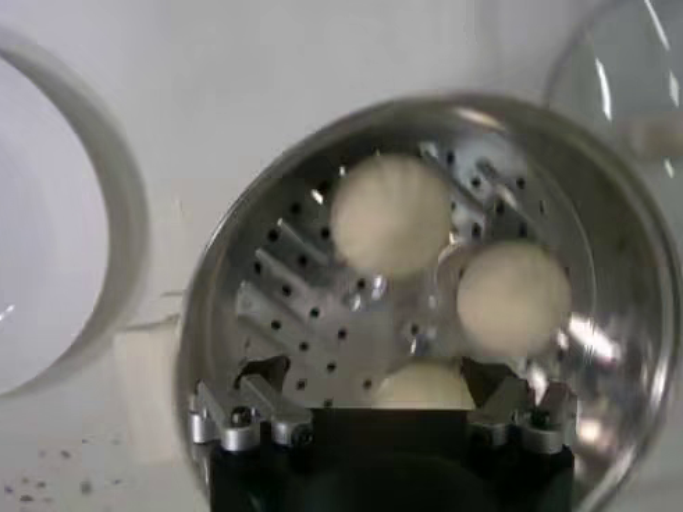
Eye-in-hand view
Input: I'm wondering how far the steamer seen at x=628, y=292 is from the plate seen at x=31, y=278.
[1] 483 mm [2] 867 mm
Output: [1]
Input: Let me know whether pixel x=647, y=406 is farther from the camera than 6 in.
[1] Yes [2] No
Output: [1]
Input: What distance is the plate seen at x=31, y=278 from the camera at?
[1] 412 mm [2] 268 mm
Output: [1]
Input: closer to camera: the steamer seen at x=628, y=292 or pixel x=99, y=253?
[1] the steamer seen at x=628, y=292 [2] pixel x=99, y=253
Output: [1]
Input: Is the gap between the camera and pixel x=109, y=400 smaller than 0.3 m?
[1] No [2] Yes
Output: [1]
